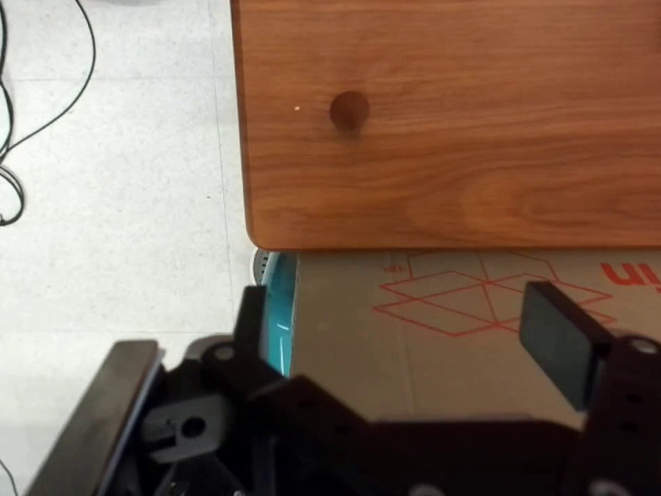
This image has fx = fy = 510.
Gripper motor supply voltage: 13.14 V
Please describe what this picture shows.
A dark gripper is seen from above, with a wooden tabletop, a cardboard box bearing red printing, a teal object and black cables on a pale floor in view.

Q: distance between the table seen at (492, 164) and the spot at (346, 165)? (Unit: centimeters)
9.5 cm

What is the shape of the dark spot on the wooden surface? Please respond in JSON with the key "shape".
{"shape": "round"}

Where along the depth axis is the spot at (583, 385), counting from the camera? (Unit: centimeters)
12.5 cm

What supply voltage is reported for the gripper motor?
The reported gripper motor supply voltage is 13.14 V.

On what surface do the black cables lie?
A pale, speckled tiled floor.

